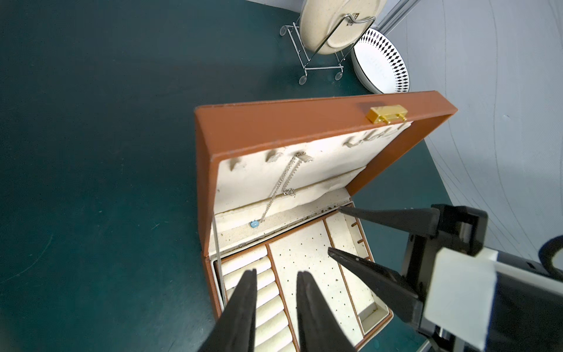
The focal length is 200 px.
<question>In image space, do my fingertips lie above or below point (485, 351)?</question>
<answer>Above</answer>
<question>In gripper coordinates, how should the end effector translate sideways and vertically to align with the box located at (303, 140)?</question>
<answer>Right by 1.3 cm, then up by 5.6 cm</answer>
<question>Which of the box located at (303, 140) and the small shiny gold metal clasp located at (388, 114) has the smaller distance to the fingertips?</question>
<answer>box</answer>
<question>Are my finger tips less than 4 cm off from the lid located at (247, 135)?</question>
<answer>No</answer>
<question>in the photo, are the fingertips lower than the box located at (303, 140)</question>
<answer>Yes</answer>
